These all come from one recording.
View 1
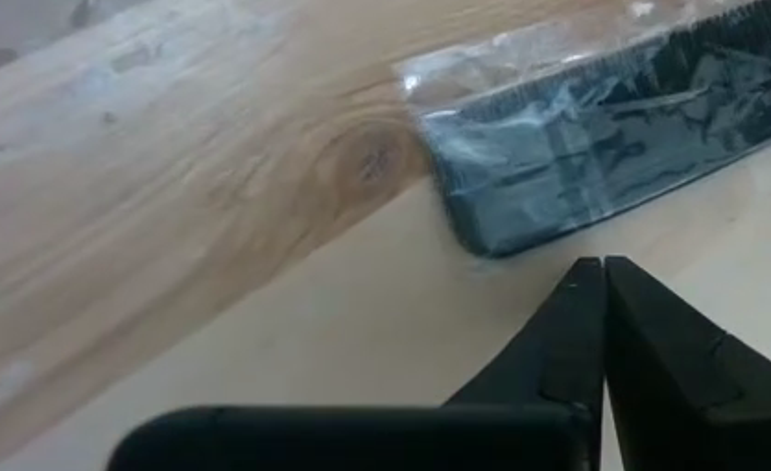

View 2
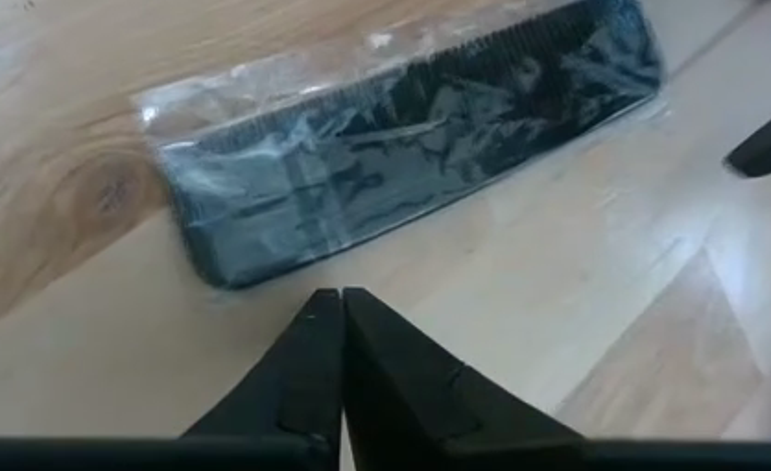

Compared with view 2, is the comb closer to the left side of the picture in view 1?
no
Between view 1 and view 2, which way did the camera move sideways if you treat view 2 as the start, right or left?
left
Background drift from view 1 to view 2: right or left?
left
